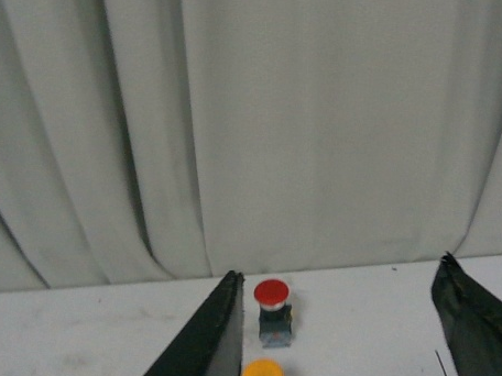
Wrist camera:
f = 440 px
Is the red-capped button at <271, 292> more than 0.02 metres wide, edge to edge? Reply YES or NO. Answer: YES
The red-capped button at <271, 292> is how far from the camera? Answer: 17.2 inches
